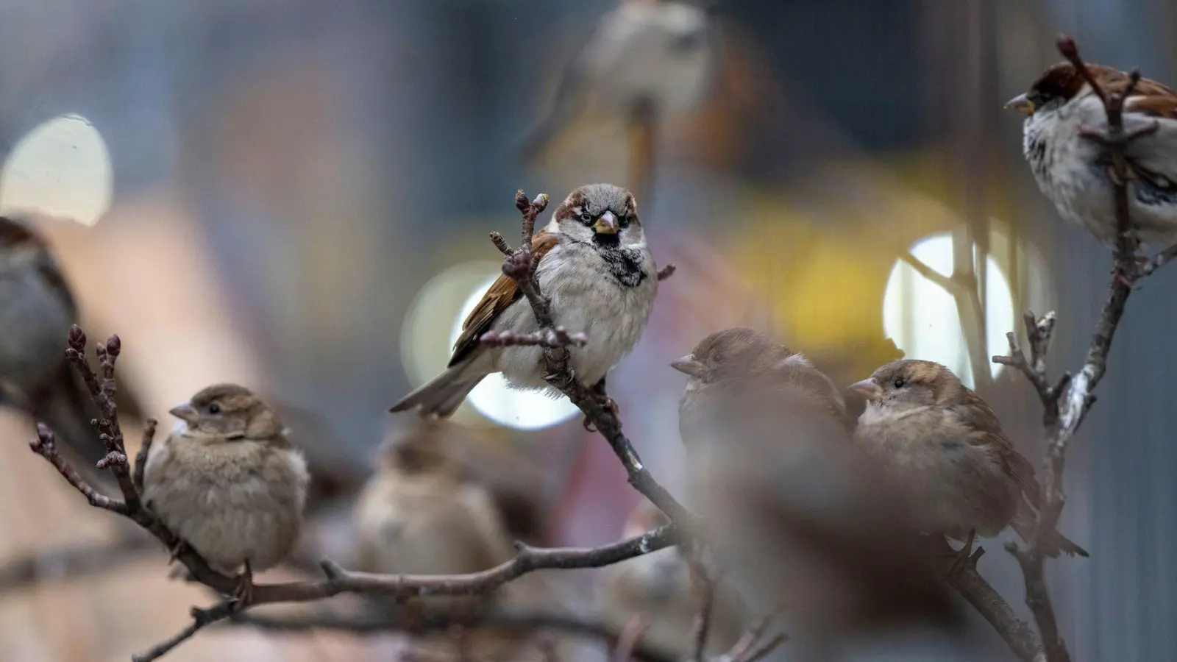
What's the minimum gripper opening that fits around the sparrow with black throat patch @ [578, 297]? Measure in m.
0.061 m

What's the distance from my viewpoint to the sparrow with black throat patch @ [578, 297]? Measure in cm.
61.5 cm

